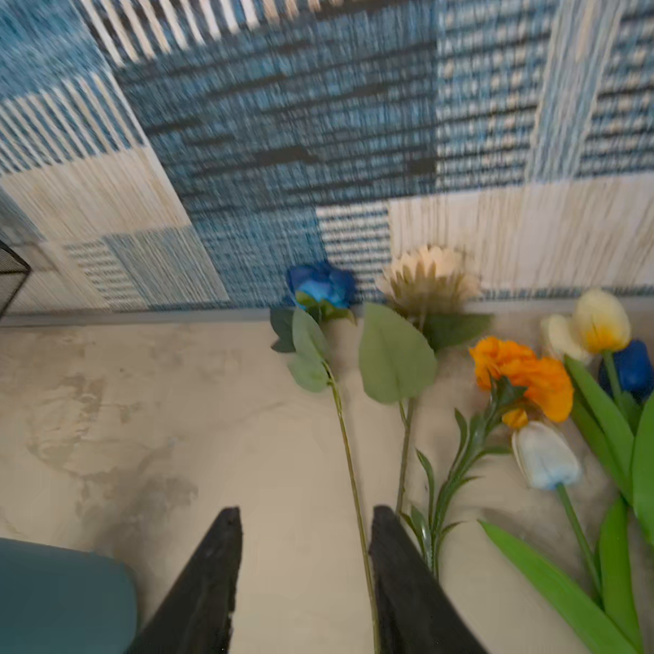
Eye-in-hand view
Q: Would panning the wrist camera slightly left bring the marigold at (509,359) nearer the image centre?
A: no
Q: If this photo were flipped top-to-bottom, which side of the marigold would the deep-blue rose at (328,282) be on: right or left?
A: left
